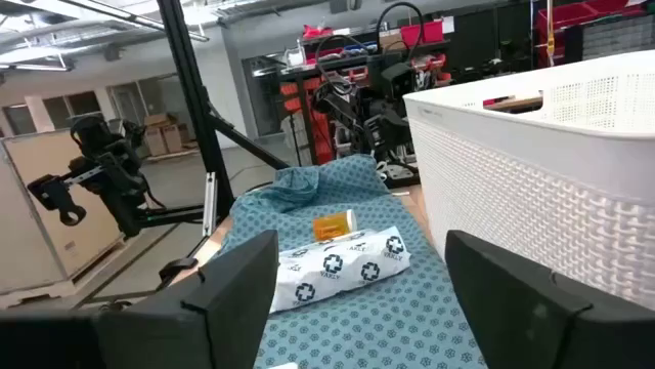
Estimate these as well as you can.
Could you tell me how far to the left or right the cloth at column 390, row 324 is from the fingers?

right 5.1 centimetres

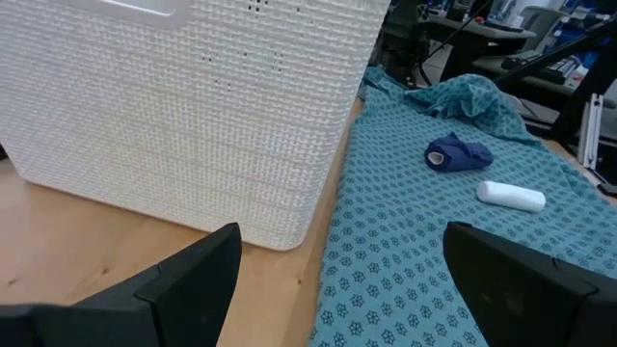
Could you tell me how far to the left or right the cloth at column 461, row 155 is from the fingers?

right 19.6 centimetres

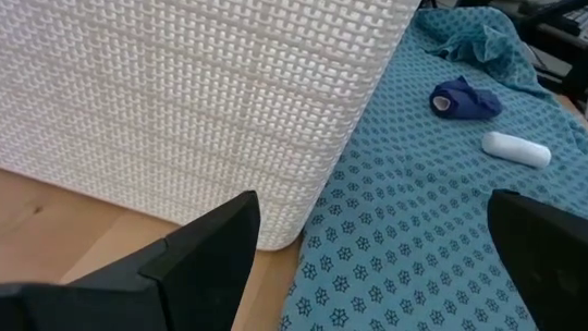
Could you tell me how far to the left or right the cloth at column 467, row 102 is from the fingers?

right 15.0 centimetres

